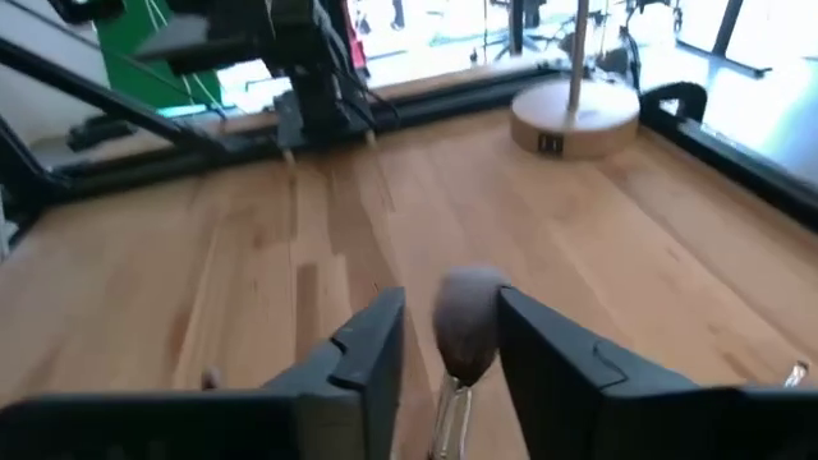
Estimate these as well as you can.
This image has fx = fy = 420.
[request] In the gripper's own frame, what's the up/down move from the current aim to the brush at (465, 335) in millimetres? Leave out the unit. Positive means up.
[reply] -9
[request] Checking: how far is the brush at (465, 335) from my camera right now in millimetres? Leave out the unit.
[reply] 109
